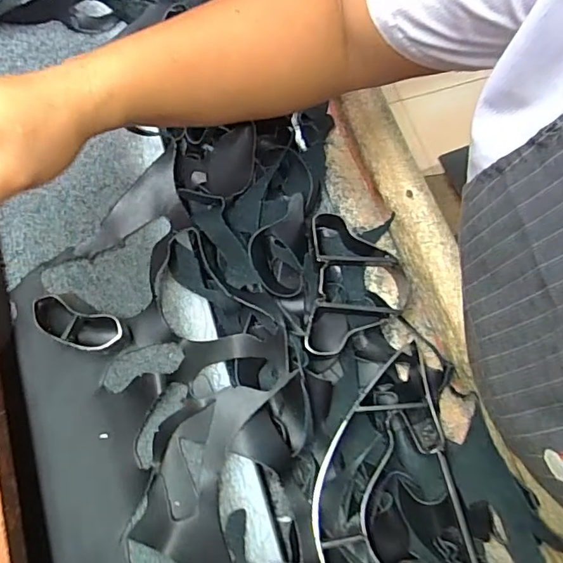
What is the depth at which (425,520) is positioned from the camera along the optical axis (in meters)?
0.406

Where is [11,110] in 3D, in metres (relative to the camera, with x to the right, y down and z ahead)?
(-0.150, -0.095, 0.279)

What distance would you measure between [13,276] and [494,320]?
0.414m

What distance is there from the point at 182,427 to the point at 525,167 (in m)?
0.322

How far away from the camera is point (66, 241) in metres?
0.482

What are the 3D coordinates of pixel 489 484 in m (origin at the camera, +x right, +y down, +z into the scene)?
(0.172, 0.168, 0.417)

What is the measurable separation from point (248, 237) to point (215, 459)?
199mm

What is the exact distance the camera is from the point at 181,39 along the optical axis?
32.7cm

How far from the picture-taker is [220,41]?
33.1 centimetres

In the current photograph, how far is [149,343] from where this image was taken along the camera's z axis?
1.474ft

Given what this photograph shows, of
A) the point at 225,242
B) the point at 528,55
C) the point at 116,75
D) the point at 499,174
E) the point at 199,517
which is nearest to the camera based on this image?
the point at 528,55

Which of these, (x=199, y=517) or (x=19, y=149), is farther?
(x=199, y=517)

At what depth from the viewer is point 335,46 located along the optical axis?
36.2cm

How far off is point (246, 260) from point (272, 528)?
0.222 meters

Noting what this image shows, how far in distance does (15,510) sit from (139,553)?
0.326ft

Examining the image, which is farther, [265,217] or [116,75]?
[265,217]

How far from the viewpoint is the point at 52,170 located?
30.3 centimetres

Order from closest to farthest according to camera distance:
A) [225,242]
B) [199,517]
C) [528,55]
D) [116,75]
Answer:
[528,55], [116,75], [199,517], [225,242]

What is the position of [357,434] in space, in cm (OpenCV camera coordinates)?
(6.5, 13.1, 43.3)

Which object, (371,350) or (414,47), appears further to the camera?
(371,350)

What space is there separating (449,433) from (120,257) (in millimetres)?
338

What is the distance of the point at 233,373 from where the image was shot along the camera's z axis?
17.42 inches

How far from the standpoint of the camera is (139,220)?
0.481m
